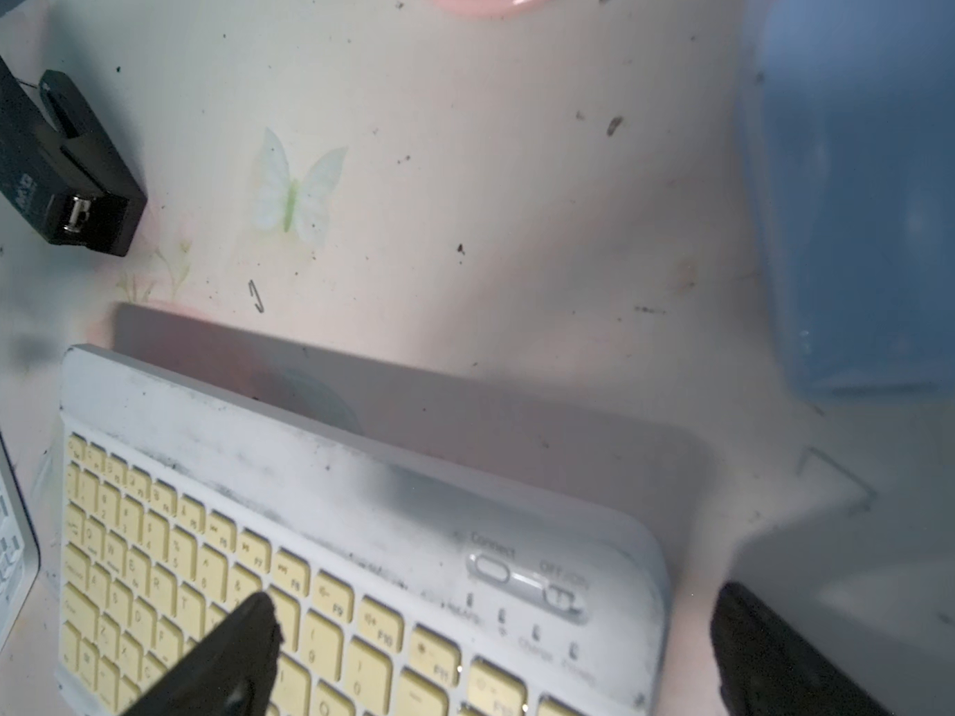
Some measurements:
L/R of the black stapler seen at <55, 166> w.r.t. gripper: left
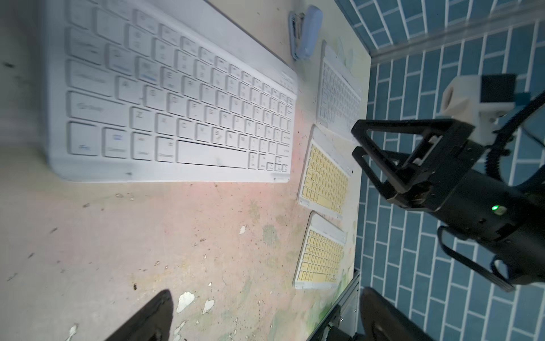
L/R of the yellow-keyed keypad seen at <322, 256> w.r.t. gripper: right
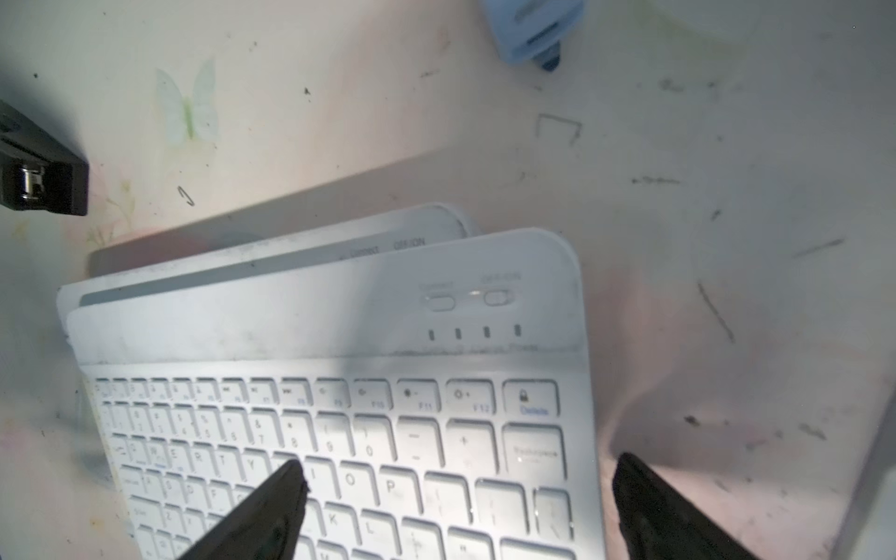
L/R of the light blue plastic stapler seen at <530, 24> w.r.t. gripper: right
